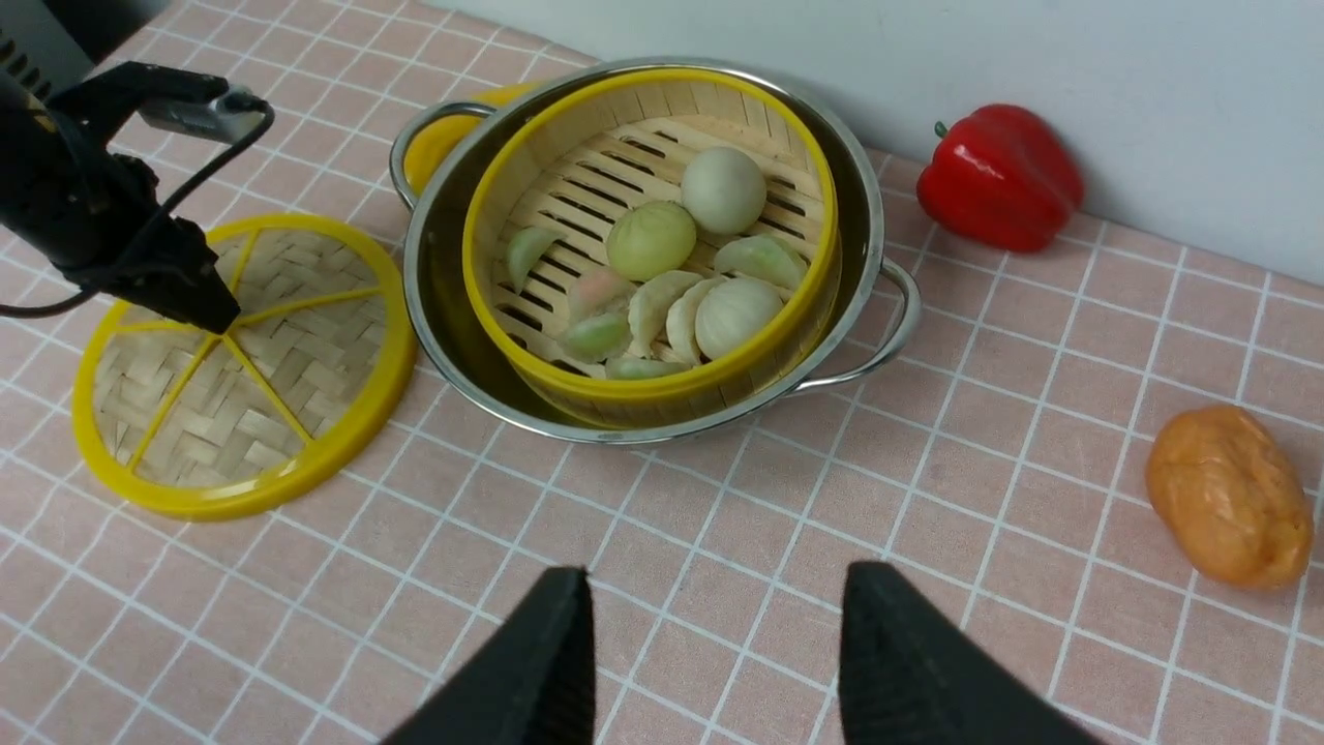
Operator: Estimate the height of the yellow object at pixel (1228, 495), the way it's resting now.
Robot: 5.9 cm
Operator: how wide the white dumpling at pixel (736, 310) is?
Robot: 3.5 cm
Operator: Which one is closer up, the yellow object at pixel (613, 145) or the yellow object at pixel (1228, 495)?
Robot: the yellow object at pixel (1228, 495)
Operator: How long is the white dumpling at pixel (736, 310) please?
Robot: 5.0 cm
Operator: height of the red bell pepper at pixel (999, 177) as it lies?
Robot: 7.2 cm
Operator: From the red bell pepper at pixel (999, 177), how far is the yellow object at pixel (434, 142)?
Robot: 35.4 cm
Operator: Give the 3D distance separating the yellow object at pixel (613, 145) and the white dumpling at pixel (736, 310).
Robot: 18.2 cm
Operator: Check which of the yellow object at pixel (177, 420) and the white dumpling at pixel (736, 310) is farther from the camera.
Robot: the yellow object
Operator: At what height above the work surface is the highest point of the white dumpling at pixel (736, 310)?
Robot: 7.9 cm
